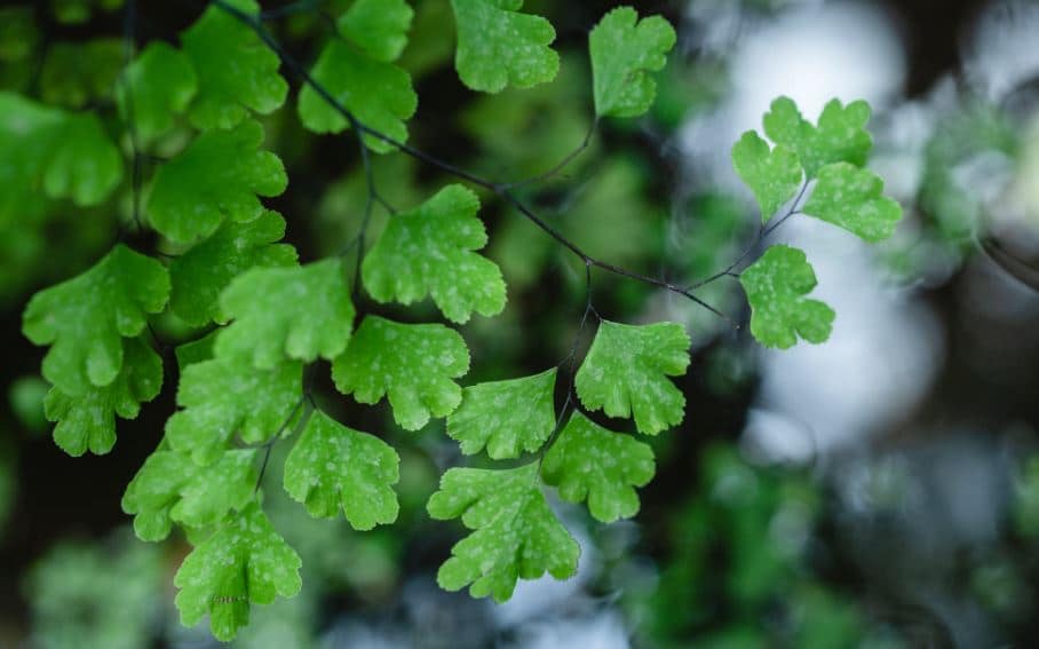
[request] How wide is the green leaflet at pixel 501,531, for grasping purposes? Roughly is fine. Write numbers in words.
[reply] Two centimetres.
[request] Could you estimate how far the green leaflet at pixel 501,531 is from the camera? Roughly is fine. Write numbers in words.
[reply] Eleven centimetres.
